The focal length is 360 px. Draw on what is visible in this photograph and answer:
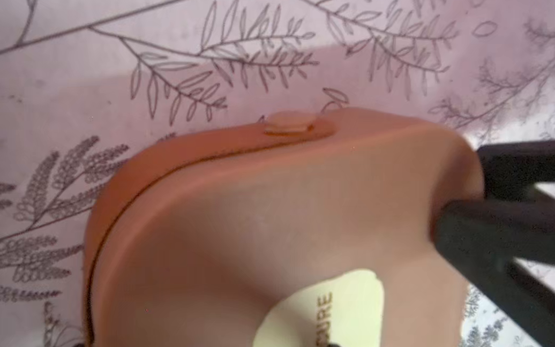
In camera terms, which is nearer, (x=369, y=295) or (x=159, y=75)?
(x=159, y=75)

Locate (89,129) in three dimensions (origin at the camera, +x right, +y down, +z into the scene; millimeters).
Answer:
(-42, -9, 72)

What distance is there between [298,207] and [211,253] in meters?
0.021

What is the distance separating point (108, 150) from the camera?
7.6cm

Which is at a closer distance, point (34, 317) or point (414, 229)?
point (34, 317)

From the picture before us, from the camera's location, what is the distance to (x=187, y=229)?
0.068 meters

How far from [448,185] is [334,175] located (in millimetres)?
40

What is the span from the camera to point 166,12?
0.242ft

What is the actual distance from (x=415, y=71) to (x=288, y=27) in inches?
1.86

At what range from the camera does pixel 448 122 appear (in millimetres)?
133

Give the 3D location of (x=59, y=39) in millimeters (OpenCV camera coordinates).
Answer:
(-44, -25, 64)

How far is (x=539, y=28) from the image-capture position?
14.1 cm

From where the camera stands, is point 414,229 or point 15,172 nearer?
point 15,172

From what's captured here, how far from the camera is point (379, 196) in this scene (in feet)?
0.306

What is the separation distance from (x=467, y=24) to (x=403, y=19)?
27 mm

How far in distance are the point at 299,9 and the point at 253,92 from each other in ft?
0.074

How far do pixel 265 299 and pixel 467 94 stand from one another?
97mm

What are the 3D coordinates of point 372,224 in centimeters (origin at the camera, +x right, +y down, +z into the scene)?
(2.2, 1.2, 9.5)

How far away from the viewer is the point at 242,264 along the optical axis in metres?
0.077

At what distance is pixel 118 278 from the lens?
0.063 meters

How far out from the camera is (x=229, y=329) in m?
0.080
